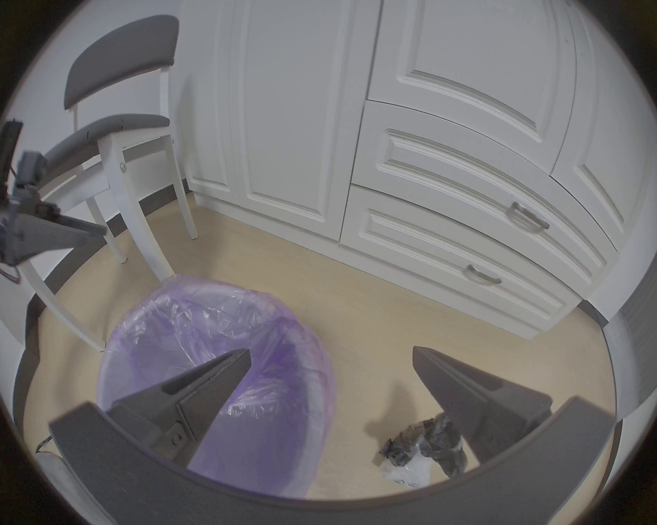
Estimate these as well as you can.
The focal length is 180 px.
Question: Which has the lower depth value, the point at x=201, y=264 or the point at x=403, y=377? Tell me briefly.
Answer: The point at x=403, y=377 is the nearer one.

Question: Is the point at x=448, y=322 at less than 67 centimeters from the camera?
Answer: yes

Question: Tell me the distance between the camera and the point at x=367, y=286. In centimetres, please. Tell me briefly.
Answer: Roughly 52.0 centimeters from the viewpoint.

